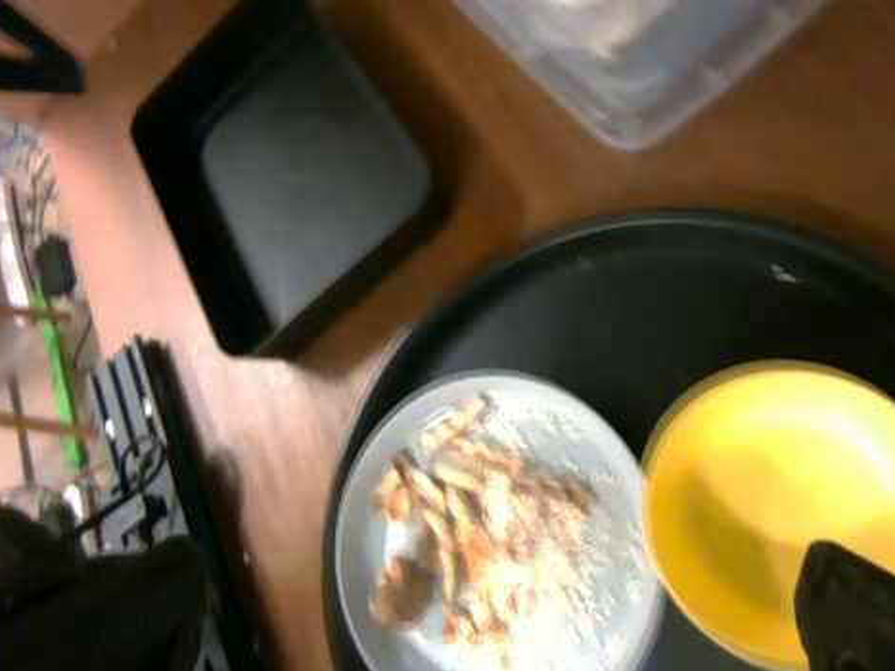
Sliding the yellow bowl at pixel x=792, y=461 over to the large round black tray at pixel x=646, y=300 would move it in the image in this vertical direction: up.
Left/right direction to push the yellow bowl at pixel x=792, y=461 to the large round black tray at pixel x=646, y=300: left.
